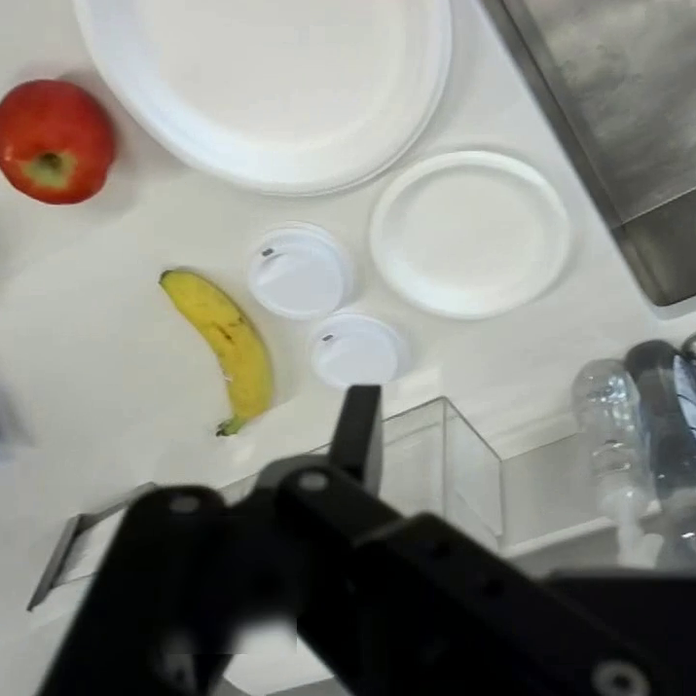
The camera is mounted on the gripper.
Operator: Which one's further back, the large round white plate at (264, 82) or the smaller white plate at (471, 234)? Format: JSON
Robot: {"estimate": "smaller white plate"}
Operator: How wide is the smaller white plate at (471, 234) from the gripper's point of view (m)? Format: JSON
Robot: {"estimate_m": 0.149}
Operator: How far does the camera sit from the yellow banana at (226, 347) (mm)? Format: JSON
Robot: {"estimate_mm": 589}
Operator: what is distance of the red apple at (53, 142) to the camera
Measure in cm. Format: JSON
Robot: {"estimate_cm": 43.1}
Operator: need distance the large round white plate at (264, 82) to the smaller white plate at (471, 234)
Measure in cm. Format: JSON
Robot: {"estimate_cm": 17.9}
